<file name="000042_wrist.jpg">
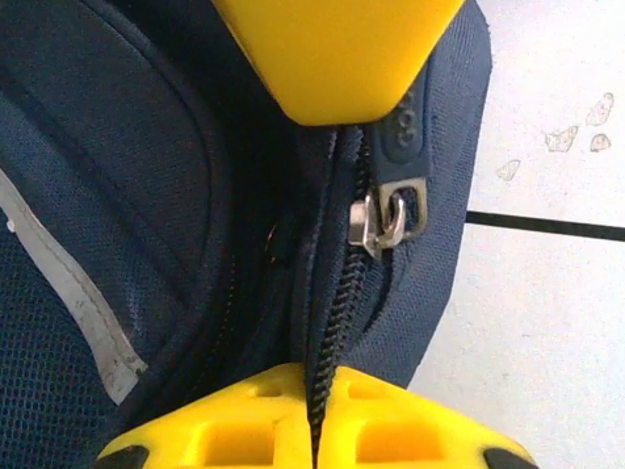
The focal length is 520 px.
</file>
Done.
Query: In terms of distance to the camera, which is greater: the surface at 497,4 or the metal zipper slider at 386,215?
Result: The surface at 497,4.
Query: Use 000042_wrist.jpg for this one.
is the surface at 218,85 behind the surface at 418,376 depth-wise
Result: No.
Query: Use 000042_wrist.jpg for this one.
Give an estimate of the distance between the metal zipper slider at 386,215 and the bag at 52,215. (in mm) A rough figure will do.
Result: 81mm.
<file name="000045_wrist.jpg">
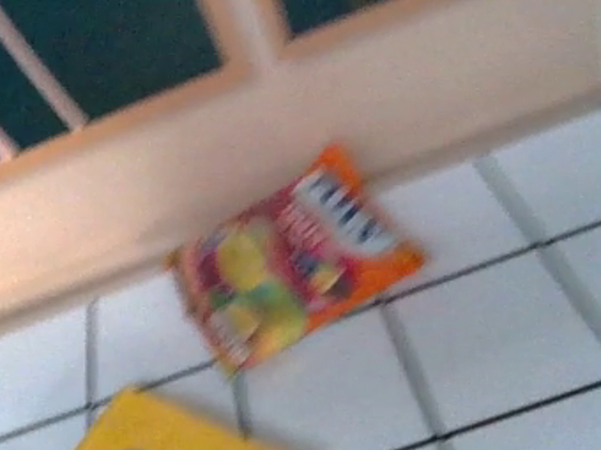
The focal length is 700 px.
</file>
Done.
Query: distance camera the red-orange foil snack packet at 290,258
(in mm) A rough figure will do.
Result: 437mm.
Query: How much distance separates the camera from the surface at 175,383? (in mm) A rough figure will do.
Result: 432mm.
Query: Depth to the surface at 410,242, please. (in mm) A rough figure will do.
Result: 462mm.
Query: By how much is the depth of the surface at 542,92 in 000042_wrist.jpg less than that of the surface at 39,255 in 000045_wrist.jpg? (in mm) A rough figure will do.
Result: 360mm.
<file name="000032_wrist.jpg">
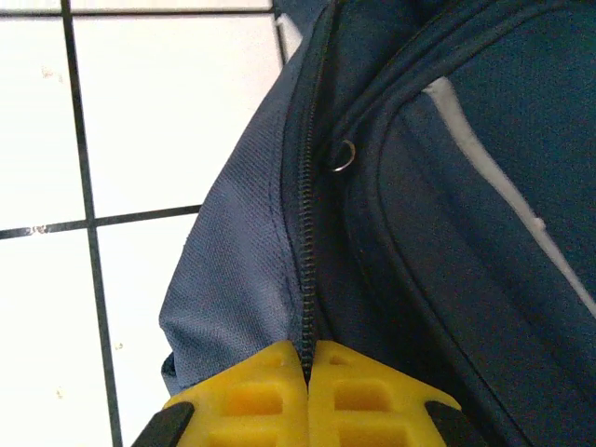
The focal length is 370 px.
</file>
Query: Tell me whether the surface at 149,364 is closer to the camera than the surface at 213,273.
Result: No.
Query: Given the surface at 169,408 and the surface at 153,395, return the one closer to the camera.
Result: The surface at 169,408.
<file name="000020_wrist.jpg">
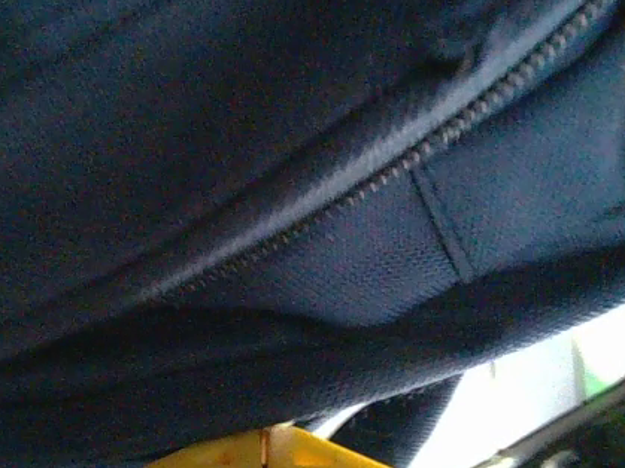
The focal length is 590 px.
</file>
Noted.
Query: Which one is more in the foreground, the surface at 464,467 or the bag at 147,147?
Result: The bag at 147,147.
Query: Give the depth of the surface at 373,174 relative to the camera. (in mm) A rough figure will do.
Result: 80mm.
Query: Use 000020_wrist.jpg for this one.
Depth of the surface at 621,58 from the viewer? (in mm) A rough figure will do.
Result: 87mm.
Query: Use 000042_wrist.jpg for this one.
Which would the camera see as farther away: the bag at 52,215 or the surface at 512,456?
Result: The bag at 52,215.
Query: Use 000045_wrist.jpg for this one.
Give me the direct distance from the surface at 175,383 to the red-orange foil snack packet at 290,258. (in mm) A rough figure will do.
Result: 108mm.
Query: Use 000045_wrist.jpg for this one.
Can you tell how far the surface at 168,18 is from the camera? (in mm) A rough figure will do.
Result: 439mm.
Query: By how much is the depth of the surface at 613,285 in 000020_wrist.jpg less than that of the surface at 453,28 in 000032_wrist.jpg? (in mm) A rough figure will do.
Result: 81mm.
